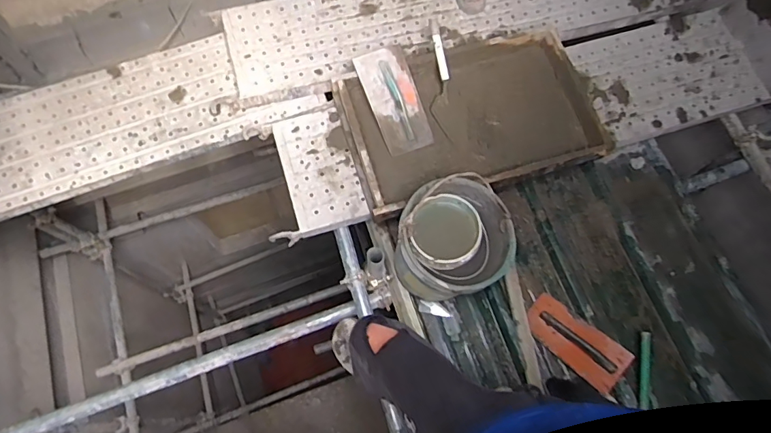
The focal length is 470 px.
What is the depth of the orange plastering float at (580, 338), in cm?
148.2
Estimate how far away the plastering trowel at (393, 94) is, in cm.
152.9
